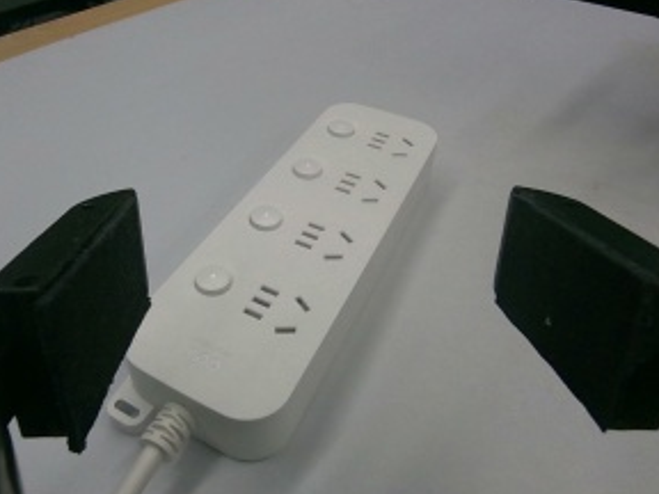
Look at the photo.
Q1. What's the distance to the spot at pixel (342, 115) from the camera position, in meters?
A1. 0.288 m

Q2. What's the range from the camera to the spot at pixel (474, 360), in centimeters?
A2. 21.5 cm

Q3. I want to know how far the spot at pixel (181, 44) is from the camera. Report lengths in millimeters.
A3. 425 mm

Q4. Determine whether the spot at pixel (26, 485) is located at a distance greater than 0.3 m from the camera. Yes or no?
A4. no

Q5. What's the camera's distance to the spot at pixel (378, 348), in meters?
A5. 0.215 m

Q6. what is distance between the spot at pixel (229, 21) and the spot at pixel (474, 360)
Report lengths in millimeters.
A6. 396 mm

